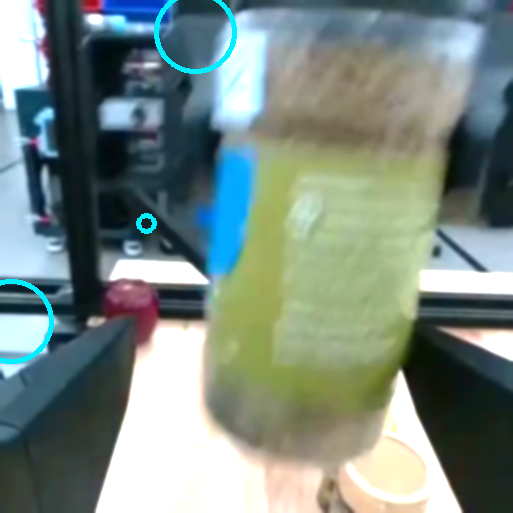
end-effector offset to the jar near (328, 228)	1cm right; 3cm up; 2cm back
